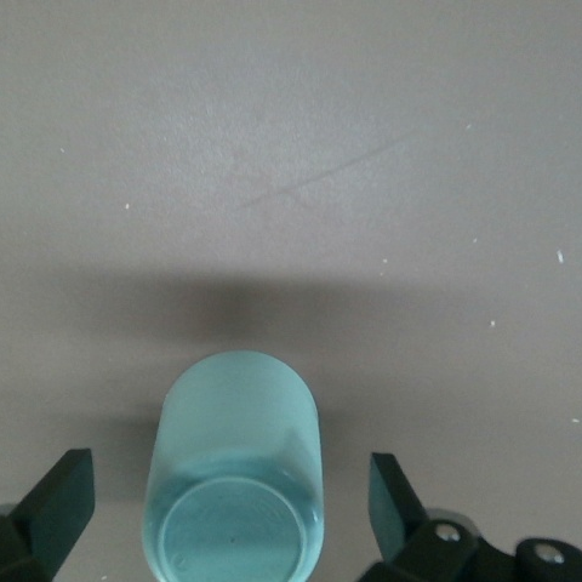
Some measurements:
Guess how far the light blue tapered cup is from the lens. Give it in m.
roughly 0.136 m
